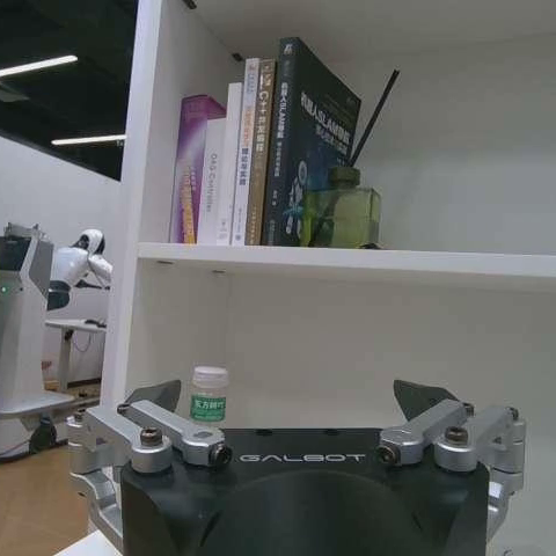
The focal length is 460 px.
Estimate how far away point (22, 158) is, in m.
3.755
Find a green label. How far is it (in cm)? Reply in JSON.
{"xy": [205, 408], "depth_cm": 51.3}
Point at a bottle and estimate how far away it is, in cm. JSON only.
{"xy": [210, 381], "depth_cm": 51.6}
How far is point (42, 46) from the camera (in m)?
4.702
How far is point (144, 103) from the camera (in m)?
0.556
